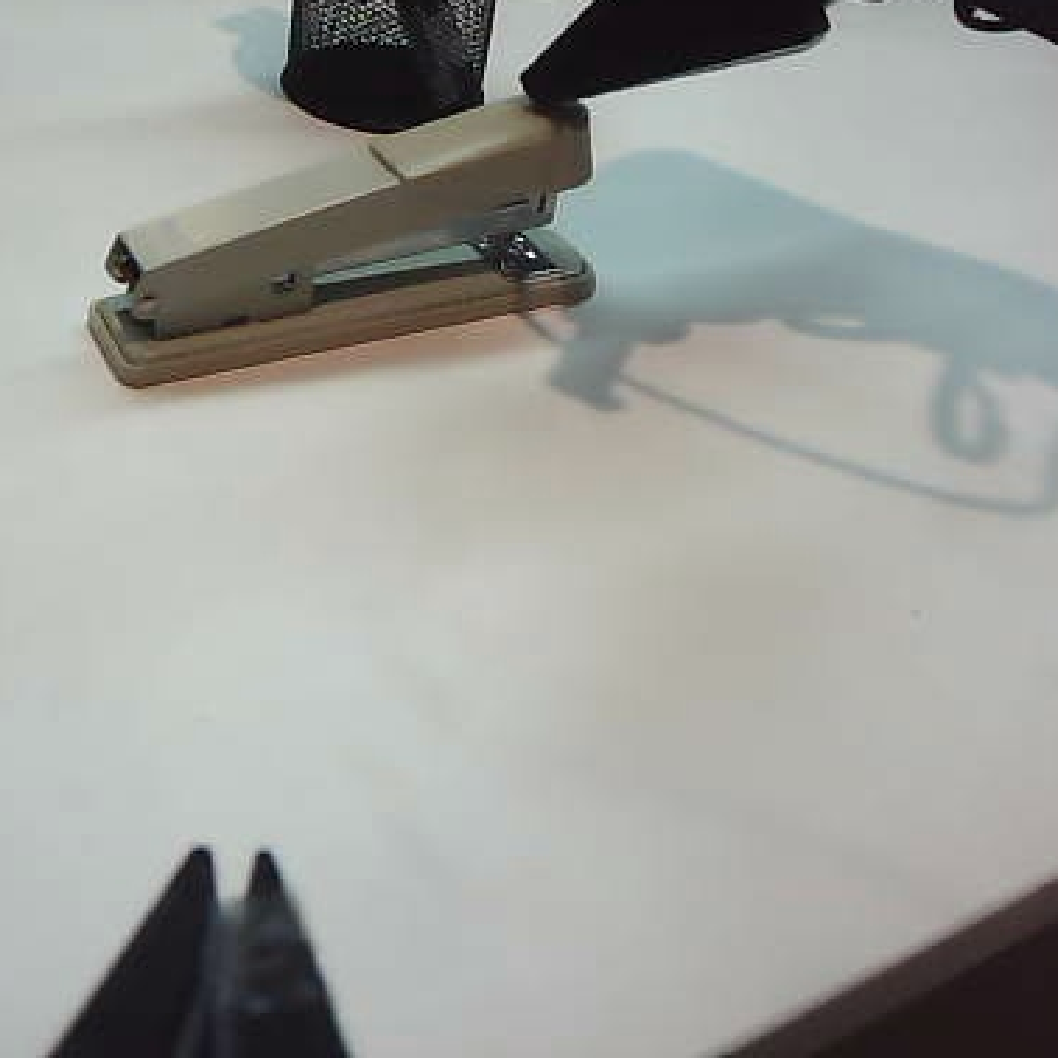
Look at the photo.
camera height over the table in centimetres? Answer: 21.2
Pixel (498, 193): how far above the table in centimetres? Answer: 4.0
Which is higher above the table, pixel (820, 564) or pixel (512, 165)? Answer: pixel (512, 165)
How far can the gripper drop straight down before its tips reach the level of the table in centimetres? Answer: 12.5
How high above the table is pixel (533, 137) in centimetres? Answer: 5.6
